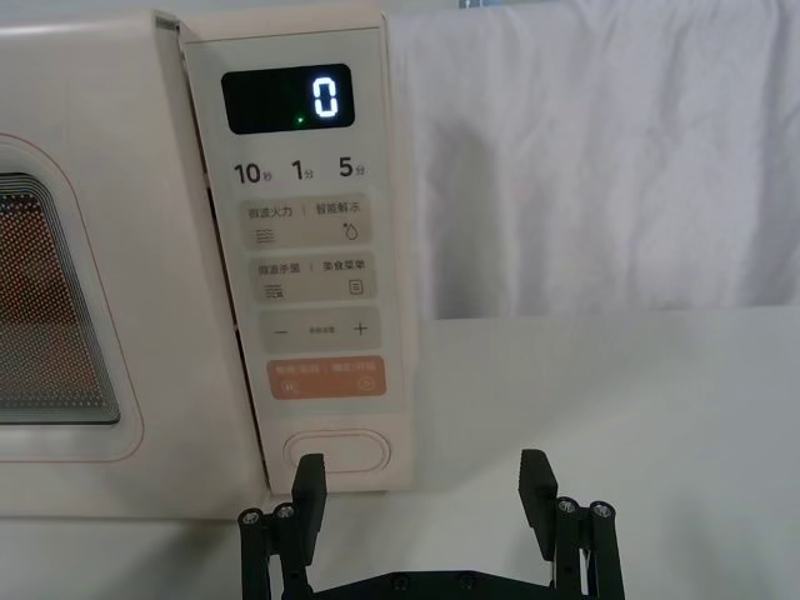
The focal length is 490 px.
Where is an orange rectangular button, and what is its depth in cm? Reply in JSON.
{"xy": [326, 376], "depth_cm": 24.8}
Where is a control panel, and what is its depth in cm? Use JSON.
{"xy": [306, 239], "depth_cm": 22.2}
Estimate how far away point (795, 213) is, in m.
0.55
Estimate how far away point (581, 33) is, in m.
0.49
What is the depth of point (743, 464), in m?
0.30
